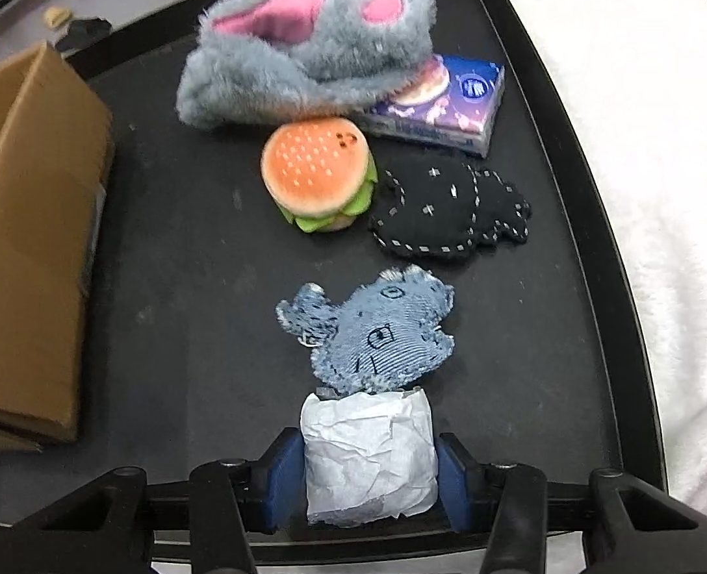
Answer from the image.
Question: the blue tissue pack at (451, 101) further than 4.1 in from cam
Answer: Yes.

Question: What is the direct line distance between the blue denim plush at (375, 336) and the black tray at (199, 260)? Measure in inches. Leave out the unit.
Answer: 4.1

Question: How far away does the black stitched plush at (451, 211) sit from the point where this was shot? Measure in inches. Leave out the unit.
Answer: 7.8

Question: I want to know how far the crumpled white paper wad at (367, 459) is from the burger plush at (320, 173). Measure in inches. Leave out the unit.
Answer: 4.8

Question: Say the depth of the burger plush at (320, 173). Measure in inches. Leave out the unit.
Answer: 7.8

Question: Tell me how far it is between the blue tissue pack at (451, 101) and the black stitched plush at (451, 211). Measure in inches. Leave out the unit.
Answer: 2.2

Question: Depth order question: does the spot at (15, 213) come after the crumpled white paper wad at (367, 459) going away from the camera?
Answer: Yes.

